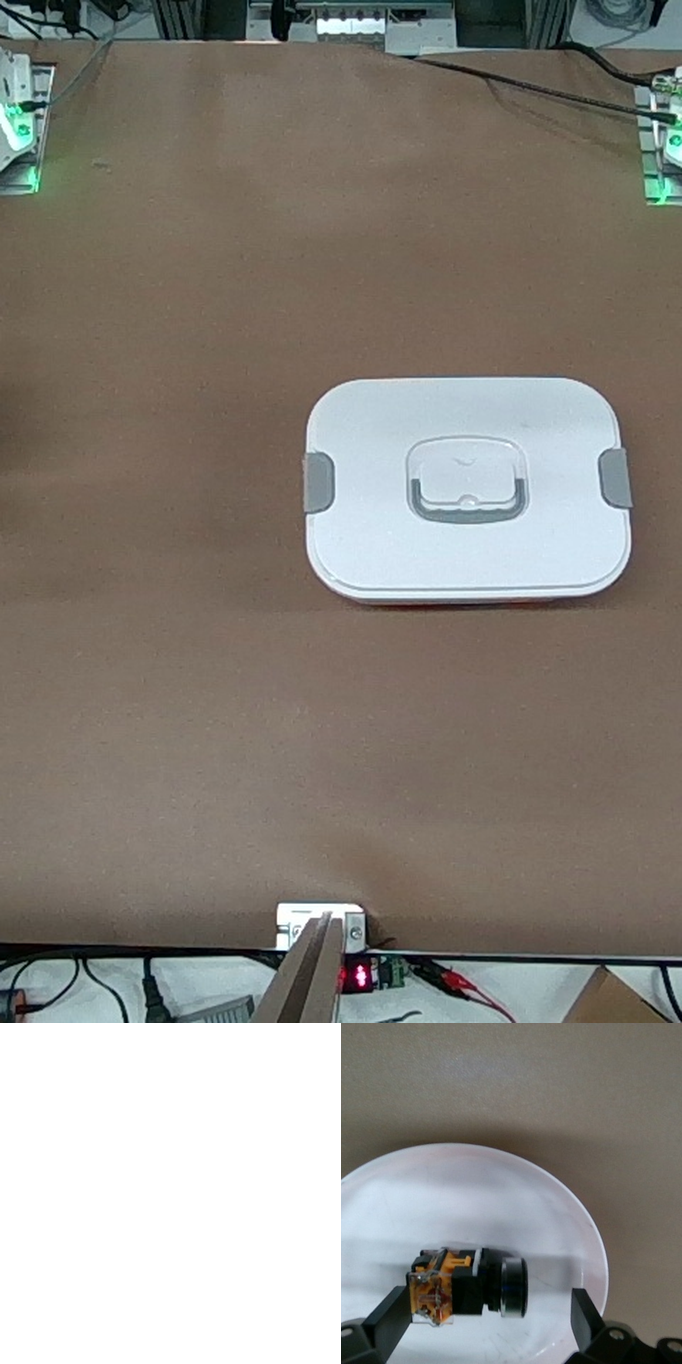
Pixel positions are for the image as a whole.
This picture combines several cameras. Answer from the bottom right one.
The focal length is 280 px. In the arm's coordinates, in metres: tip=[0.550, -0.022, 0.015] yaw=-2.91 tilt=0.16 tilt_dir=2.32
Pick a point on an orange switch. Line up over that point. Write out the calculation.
Orange switch: pixel (463, 1285)
Where the gripper would land: (492, 1294)
Error right in the image ≈ -0.016 m
Error up in the image ≈ 0.014 m
Image right, in the arm's axes = (cos(yaw), sin(yaw)) = (cos(-2.91), sin(-2.91)) = (-0.973, -0.230)
Image up, in the arm's axes = (-sin(yaw), cos(yaw)) = (0.230, -0.973)
Move = error right × image right + error up × image up = -0.016 × (-0.973, -0.230) + 0.014 × (0.230, -0.973) = (0.019, -0.010) m
New position = tip + move = (0.550, -0.022) + (0.019, -0.010) = (0.569, -0.032) m
Distance to move = √(0.019² + (-0.010)²) = 0.021 m
Already lined up (within 0.02 m)? 0.021 ≥ 0.02, so no
